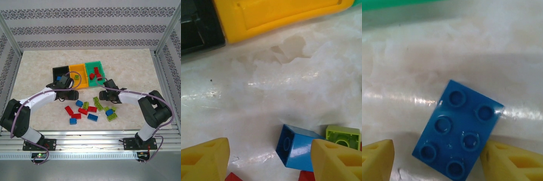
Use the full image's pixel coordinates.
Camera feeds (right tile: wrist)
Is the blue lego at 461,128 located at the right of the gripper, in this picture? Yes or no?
Yes

